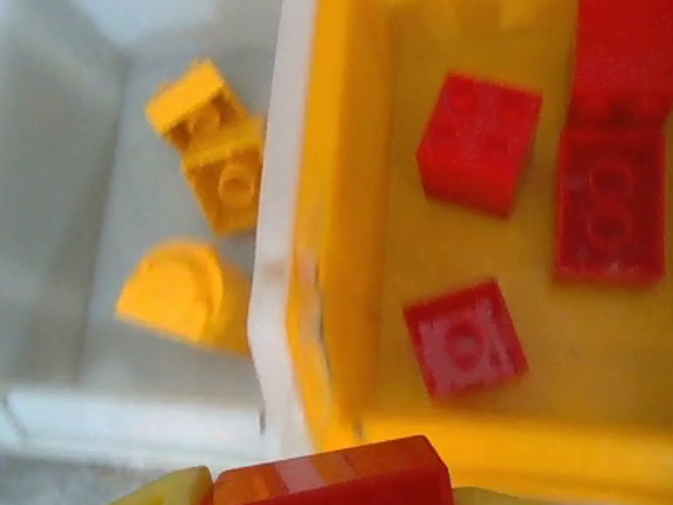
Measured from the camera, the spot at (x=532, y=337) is 222 millimetres away.
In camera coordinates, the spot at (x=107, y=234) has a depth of 273 millimetres.
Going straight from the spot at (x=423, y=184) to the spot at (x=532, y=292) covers 53 millimetres.
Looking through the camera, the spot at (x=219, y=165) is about 241 millimetres away.
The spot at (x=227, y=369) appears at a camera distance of 246 millimetres.
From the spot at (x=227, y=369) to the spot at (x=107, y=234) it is 80 millimetres.
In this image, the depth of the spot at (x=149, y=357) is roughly 254 millimetres.
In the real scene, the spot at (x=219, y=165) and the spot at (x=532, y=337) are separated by 127 millimetres, point to point.
